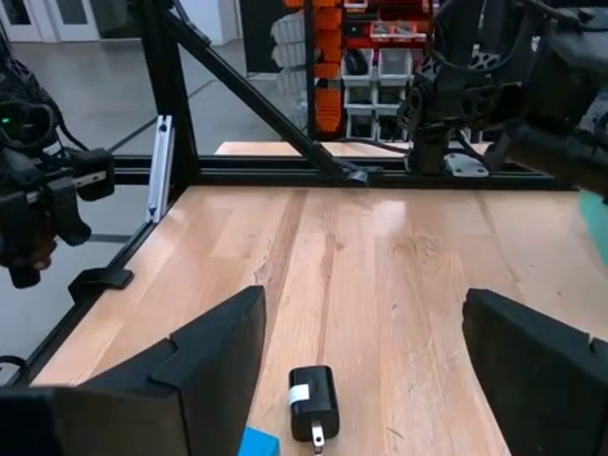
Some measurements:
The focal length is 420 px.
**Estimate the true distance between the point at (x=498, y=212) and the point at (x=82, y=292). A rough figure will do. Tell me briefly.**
About 49 centimetres.

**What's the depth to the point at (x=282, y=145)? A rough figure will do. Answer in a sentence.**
I'd estimate 72 centimetres.

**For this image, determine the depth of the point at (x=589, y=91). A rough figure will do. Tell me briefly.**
32 centimetres.

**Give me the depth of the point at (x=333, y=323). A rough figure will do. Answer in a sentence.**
Its depth is about 37 centimetres.

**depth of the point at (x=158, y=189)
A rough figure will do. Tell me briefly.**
Roughly 56 centimetres from the viewpoint.

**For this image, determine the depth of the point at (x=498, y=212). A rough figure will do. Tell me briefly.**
Estimated at 52 centimetres.

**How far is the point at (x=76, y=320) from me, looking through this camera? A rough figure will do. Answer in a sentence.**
It's roughly 39 centimetres from the lens.

